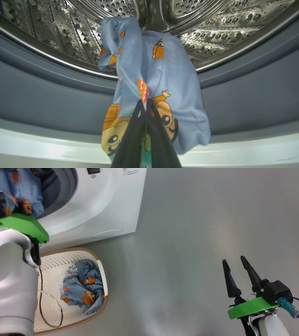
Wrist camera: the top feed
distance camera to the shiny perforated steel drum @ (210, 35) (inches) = 13
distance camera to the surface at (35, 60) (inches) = 5
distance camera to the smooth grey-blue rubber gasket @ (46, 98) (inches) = 4
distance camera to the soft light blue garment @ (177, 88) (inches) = 4
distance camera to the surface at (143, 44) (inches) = 5
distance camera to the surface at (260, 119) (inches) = 3
